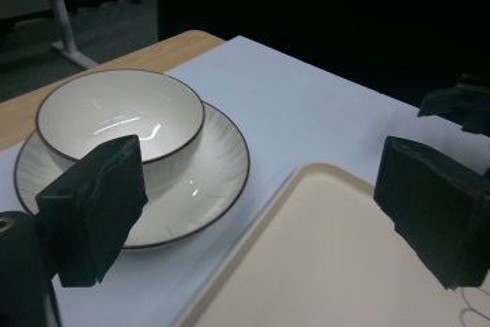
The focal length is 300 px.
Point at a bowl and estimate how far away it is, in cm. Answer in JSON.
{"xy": [115, 104], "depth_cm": 25.0}
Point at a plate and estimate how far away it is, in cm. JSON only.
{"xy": [185, 207], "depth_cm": 24.2}
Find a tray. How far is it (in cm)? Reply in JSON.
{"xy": [321, 269], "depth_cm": 22.7}
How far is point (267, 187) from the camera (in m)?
0.280
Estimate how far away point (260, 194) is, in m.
0.273
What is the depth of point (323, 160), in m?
0.319
